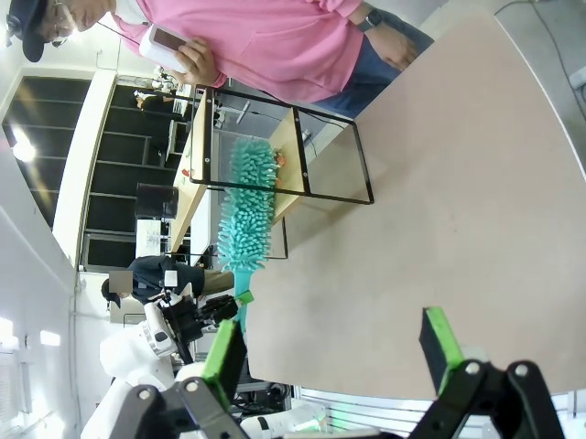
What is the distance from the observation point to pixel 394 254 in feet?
1.913

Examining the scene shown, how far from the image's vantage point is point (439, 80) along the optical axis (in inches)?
19.52

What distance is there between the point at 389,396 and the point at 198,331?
37.1cm

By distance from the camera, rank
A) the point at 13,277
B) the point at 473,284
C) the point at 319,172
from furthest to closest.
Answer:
the point at 13,277 > the point at 319,172 > the point at 473,284

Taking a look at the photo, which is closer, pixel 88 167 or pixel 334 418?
pixel 334 418

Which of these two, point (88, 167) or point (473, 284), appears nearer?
point (473, 284)

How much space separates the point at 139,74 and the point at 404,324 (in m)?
5.230

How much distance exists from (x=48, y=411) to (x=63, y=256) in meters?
1.899

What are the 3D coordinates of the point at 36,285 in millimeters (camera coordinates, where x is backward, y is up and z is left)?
(-2790, -596, 2645)

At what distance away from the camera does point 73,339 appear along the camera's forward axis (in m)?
3.541

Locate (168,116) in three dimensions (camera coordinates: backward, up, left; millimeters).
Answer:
(-4627, 1699, 1775)

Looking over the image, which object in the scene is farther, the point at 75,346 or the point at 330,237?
the point at 75,346

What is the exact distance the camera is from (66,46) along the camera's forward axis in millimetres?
3482

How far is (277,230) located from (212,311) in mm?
531

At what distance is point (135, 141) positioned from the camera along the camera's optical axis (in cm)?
437.8

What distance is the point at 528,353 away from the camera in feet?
1.079

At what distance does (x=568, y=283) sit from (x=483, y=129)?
0.818 ft

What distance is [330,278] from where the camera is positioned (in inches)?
30.78

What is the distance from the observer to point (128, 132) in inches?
171.17

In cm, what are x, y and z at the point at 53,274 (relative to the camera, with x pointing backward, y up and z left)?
(-319.1, -52.7, 270.3)

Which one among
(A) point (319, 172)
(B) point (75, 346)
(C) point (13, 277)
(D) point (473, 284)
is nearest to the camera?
(D) point (473, 284)

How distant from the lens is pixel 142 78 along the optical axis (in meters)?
4.509

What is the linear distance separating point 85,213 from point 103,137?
113.8cm
